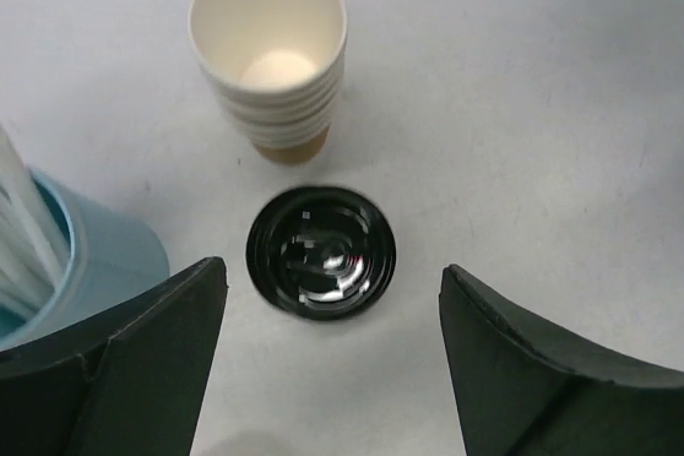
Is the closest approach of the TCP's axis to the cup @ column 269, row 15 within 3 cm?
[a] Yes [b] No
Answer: [b]
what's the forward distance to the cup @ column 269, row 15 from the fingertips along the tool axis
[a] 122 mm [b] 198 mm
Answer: [b]
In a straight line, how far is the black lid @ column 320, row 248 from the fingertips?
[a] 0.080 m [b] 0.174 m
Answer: [b]
